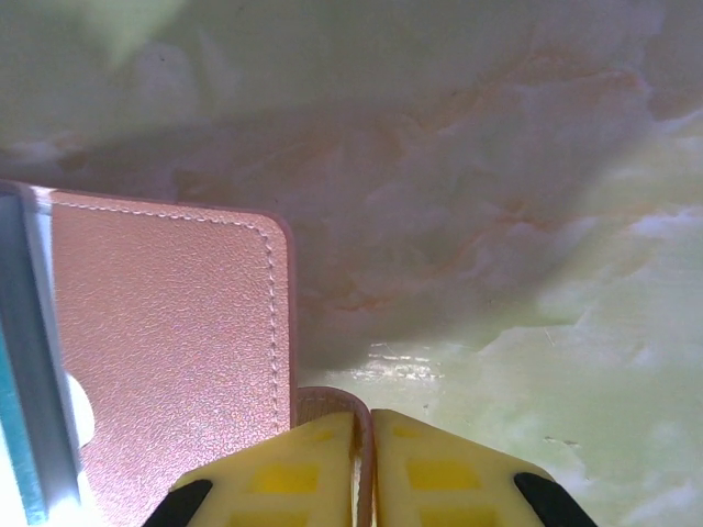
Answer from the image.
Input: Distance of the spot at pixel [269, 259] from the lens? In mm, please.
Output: I'd say 99 mm.
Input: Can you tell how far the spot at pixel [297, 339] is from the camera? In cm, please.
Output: 11.7 cm, roughly.
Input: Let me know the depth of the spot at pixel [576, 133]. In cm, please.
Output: The spot at pixel [576, 133] sits about 9.9 cm away.
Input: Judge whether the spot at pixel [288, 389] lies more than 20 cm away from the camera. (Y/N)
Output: N
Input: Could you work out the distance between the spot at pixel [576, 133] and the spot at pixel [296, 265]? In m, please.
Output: The distance is about 0.075 m.
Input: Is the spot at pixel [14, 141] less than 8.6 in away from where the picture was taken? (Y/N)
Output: Y
